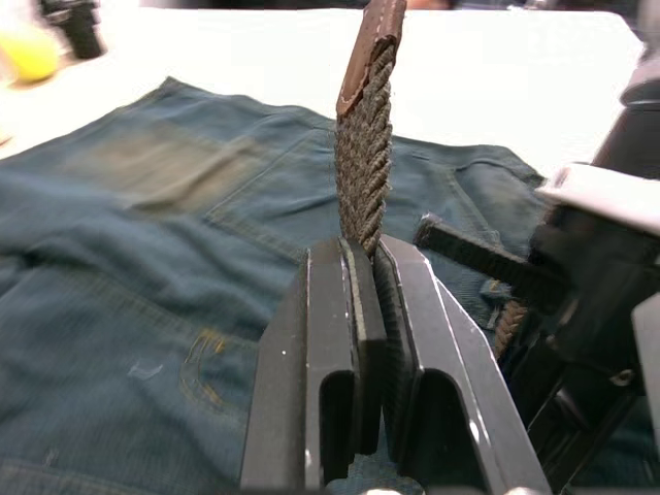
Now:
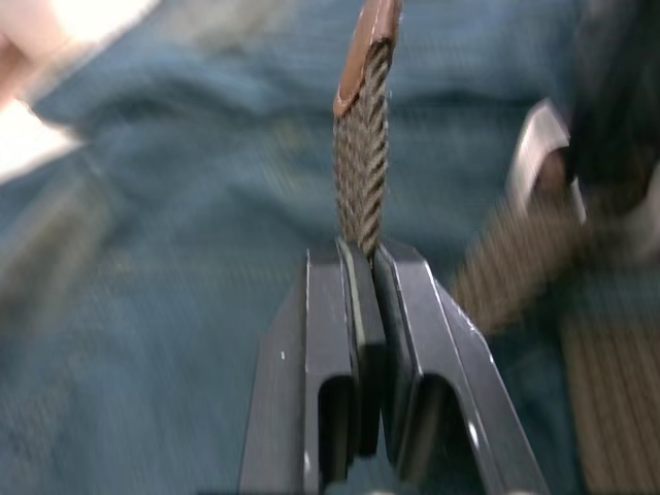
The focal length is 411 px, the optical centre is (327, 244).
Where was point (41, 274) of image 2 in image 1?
out of view
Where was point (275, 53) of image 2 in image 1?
[215, 237]
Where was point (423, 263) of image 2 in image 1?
on the gripper
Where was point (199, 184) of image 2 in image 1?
[104, 370]
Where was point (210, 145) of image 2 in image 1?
[126, 325]
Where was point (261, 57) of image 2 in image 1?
[199, 237]
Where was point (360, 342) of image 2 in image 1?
on the gripper
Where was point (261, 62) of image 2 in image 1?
[199, 243]
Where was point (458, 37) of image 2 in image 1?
hidden
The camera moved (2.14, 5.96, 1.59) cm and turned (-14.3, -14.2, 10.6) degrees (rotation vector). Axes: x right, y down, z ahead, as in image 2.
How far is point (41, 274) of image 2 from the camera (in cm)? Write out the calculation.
In image 1: out of view, so can't triangulate
Depth ≈ 22.2 cm
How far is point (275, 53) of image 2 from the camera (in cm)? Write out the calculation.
In image 1: (215, 237)
Lens distortion: small
Without the rotation = (215, 237) rotated by (14.3, 14.2, -10.6) degrees = (309, 146)
Disparity in y = 146 - 53 = 93 px
Pixels from centre = 146 - 244 = -98 px
Depth = (focal length * move down - pixels from centre * move ahead) / disparity = (411 * 5.96 - (-98) * 1.59) / 93 = (2449.56 - (-155.82)) / 93 = 2605.38 / 93 = 28.0 cm
